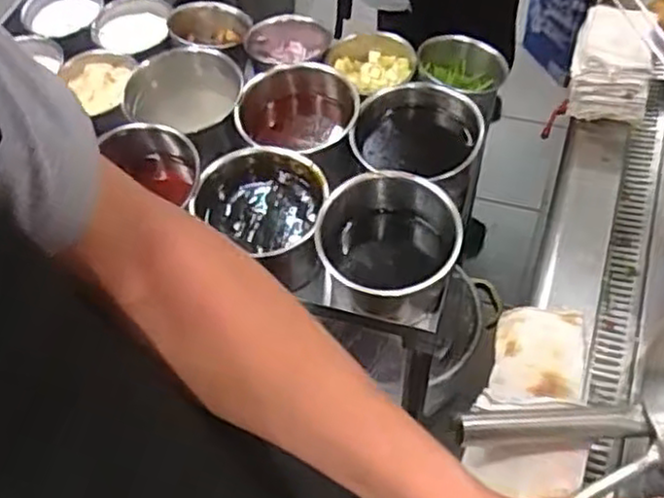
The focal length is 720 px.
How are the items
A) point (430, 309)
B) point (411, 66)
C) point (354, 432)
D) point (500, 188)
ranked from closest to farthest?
1. point (354, 432)
2. point (430, 309)
3. point (411, 66)
4. point (500, 188)

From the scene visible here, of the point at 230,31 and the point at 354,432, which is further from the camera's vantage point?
the point at 230,31

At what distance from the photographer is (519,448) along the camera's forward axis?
2.217 ft

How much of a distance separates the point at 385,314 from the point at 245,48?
42.6cm

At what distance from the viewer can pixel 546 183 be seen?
2037 mm

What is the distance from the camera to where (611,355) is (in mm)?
850

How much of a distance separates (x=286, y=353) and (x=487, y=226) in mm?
1577

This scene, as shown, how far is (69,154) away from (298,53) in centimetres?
78.5

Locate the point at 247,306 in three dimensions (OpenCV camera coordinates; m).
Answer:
(-0.046, 0.032, 0.394)

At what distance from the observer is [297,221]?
33.11 inches

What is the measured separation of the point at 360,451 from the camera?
389mm

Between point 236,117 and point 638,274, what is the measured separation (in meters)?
0.536

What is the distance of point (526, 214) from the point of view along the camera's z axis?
6.095 feet

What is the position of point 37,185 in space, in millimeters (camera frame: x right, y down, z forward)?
(-120, -26, 292)

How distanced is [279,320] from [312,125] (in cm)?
62.8

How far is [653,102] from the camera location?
1.094 m

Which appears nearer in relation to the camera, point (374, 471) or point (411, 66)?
point (374, 471)

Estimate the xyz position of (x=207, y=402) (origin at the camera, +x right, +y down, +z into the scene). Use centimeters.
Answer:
(-7.1, 8.7, 40.8)

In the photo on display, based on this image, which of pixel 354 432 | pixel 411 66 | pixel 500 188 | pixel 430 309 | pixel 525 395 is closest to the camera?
pixel 354 432

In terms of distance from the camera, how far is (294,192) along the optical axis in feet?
2.863

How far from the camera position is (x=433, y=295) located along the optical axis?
0.842 meters

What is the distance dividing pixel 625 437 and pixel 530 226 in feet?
3.880

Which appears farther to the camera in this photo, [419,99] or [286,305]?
[419,99]
